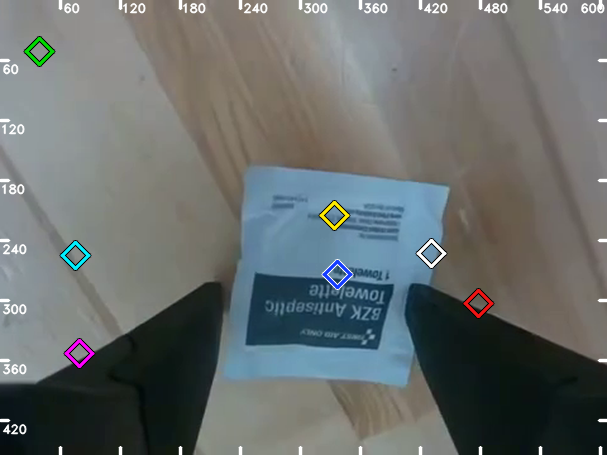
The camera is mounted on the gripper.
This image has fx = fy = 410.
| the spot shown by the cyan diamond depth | 10.0 centimeters |
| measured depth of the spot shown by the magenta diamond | 10.6 centimeters |
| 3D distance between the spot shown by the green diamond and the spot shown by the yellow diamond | 7.8 centimeters |
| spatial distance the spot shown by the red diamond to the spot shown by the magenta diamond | 10.6 centimeters |
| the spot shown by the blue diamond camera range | 10.3 centimeters |
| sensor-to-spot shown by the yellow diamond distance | 10.0 centimeters |
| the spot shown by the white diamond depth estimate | 10.3 centimeters |
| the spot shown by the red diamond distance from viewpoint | 10.7 centimeters |
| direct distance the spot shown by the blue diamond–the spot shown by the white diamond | 2.4 centimeters |
